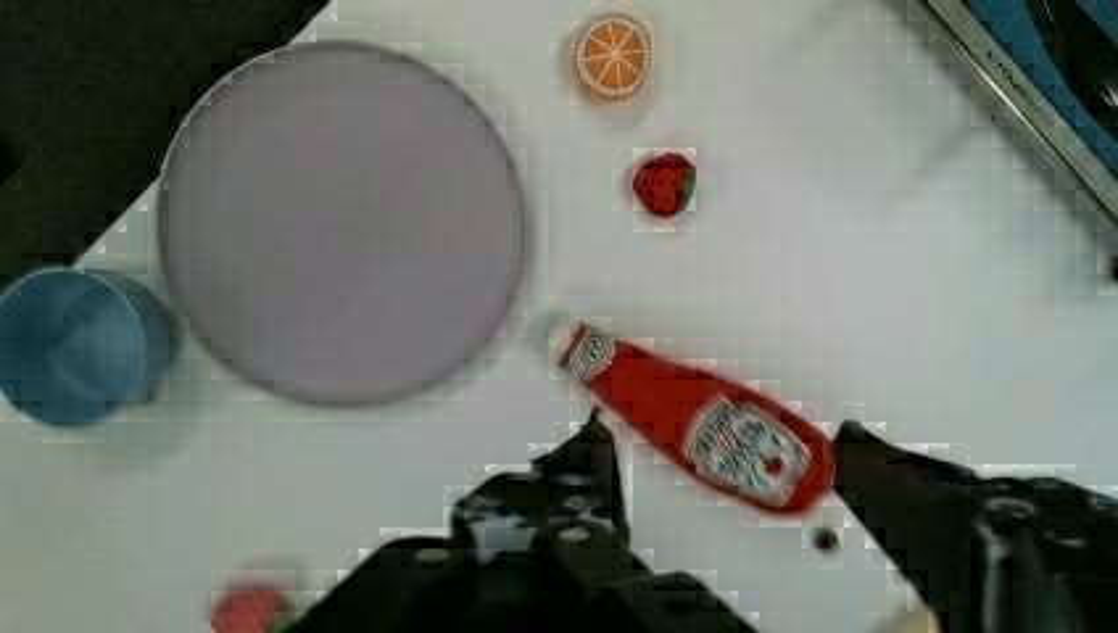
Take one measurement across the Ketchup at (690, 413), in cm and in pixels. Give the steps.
Actual span ≈ 5.9 cm
Edge pixels: (669, 457), (711, 374)
Span in pixels = √((711 - 669)² + (457 - 374)²) = 93 px
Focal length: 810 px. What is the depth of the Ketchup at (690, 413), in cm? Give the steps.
Distance = focal length × actual span / span in pixels = 810 × 5.9 / 93 = 51.4 cm
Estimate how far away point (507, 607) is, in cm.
10.3
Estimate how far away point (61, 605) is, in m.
0.554
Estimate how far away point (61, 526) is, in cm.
55.4
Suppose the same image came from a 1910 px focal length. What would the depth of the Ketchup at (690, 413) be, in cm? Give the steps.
Distance = focal length × actual span / span in pixels = 1910 × 5.9 / 93 = 121.2 cm
